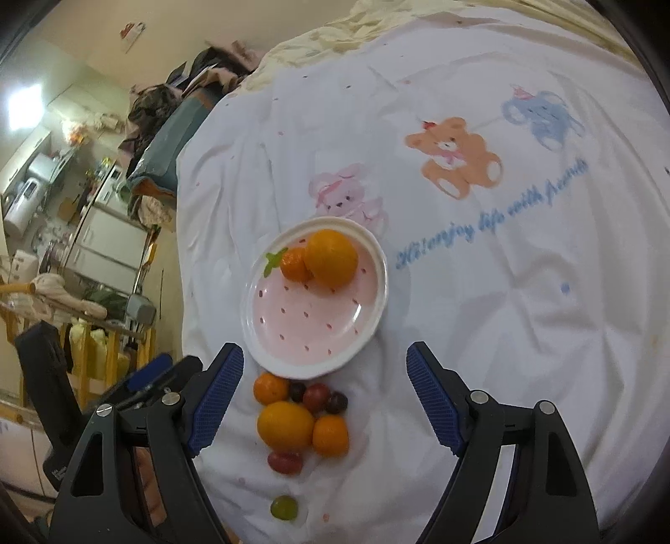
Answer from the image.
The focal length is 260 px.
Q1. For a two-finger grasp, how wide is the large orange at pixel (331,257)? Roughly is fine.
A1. around 53mm

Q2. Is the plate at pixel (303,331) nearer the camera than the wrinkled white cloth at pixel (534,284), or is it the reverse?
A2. the wrinkled white cloth

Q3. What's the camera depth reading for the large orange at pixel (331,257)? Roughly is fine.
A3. around 263mm

